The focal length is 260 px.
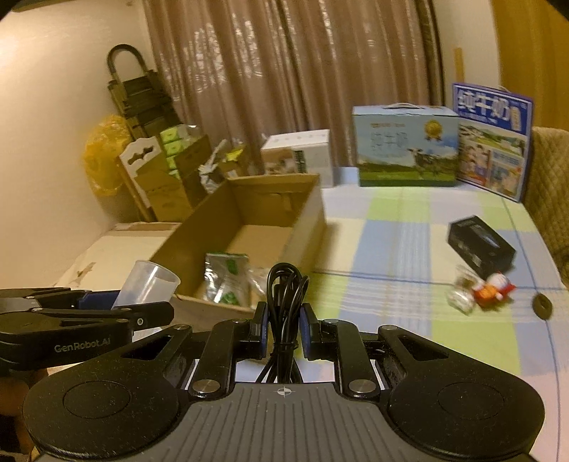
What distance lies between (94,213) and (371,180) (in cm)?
159.9

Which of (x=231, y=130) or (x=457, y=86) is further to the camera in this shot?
(x=231, y=130)

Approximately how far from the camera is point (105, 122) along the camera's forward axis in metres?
1.226

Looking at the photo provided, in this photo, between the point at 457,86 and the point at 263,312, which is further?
the point at 457,86

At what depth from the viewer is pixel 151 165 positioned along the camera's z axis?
129.0 centimetres

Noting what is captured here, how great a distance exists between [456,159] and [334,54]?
42.09 inches

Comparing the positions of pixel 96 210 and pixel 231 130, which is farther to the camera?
pixel 231 130

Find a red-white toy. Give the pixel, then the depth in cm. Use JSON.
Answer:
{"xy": [494, 290], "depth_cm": 30.5}

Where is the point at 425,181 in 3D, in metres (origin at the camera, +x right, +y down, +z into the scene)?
(0.374, -0.172, 0.618)

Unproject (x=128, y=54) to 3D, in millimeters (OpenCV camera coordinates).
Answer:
(-1161, -1430, 1331)

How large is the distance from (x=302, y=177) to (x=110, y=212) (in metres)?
1.530

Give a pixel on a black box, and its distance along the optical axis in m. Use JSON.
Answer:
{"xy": [479, 245], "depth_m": 0.370}

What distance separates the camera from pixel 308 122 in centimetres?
150.9

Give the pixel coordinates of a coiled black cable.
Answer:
(284, 301)

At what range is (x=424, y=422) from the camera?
0.133ft

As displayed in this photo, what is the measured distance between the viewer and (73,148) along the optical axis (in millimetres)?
1142

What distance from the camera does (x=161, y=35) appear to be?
1343 millimetres

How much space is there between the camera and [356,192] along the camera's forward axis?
66.9cm

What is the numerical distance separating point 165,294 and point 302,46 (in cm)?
155.4

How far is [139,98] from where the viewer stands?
1.463m

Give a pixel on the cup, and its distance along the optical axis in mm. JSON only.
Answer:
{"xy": [149, 285], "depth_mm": 185}
